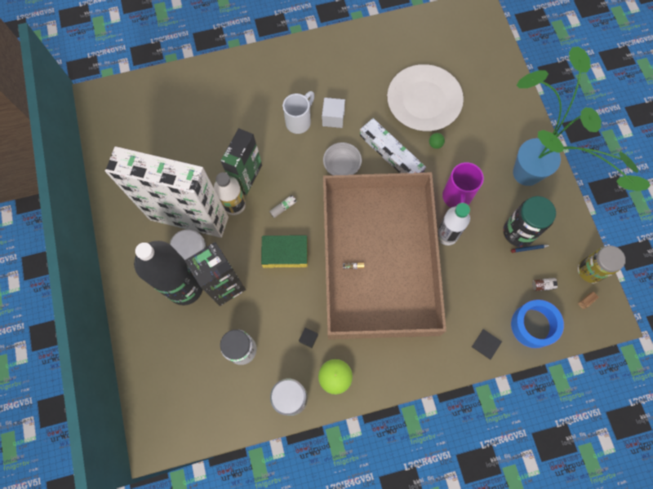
Between the jar at x=237, y=346 and the mug at x=297, y=108, the one closer to the camera is the jar.
From the camera's viewpoint, the closer of pixel x=430, y=403 and the block at x=588, y=300 is the block at x=588, y=300.
Seen from the camera, the box at x=215, y=274 lies at a depth of 1.2 m.
The distance from the camera to pixel x=139, y=43 comes out to 2.6 m.
A string stretched from the box at x=215, y=274 to the mug at x=297, y=108 would measure 0.5 m.
